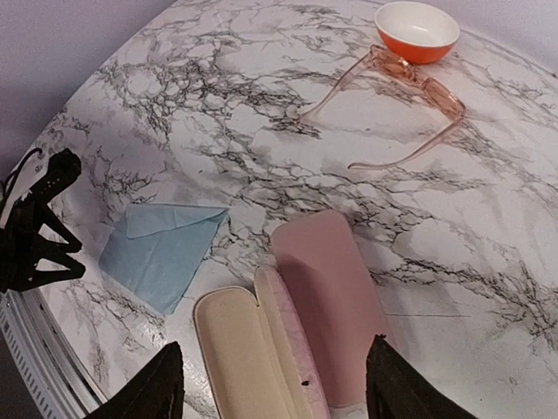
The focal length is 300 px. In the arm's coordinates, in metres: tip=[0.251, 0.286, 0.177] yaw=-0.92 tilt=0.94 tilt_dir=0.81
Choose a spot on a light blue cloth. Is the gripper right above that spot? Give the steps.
Light blue cloth: at (153, 252)
Going straight down, the gripper lands at: (307, 353)
Offset right in the image: about -0.173 m
Offset up in the image: about 0.103 m
Image right, in the arm's axes = (cos(yaw), sin(yaw)) = (cos(-0.92), sin(-0.92)) = (0.606, -0.796)
Image up, in the arm's axes = (-sin(yaw), cos(yaw)) = (0.796, 0.606)
Move = offset right * image right + offset up * image up = -0.173 * (0.606, -0.796) + 0.103 * (0.796, 0.606) = (-0.023, 0.200) m
Target = tip + move = (0.251, 0.286) + (-0.023, 0.200) = (0.228, 0.486) m
Length of the move = sqrt((-0.023)^2 + 0.200^2) = 0.201 m
Lined up (within 0.02 m)? 0.201 >= 0.02, so no
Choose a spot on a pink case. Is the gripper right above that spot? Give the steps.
Pink case: at (324, 272)
Going straight down, the gripper lands at: (307, 353)
Offset right in the image: about 0.013 m
Offset up in the image: about 0.063 m
Image right, in the arm's axes = (cos(yaw), sin(yaw)) = (cos(-0.92), sin(-0.92)) = (0.606, -0.796)
Image up, in the arm's axes = (-sin(yaw), cos(yaw)) = (0.796, 0.606)
Move = offset right * image right + offset up * image up = 0.013 * (0.606, -0.796) + 0.063 * (0.796, 0.606) = (0.058, 0.028) m
Target = tip + move = (0.251, 0.286) + (0.058, 0.028) = (0.309, 0.314) m
Length of the move = sqrt(0.058^2 + 0.028^2) = 0.064 m
Lined up (within 0.02 m)? 0.064 >= 0.02, so no
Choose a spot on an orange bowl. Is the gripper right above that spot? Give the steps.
Orange bowl: at (419, 32)
Going straight down, the gripper lands at: (307, 353)
Offset right in the image: about 0.189 m
Offset up in the image: about 0.378 m
Image right, in the arm's axes = (cos(yaw), sin(yaw)) = (cos(-0.92), sin(-0.92)) = (0.606, -0.796)
Image up, in the arm's axes = (-sin(yaw), cos(yaw)) = (0.796, 0.606)
Move = offset right * image right + offset up * image up = 0.189 * (0.606, -0.796) + 0.378 * (0.796, 0.606) = (0.415, 0.079) m
Target = tip + move = (0.251, 0.286) + (0.415, 0.079) = (0.666, 0.365) m
Length of the move = sqrt(0.415^2 + 0.079^2) = 0.422 m
Lined up (within 0.02 m)? 0.422 >= 0.02, so no
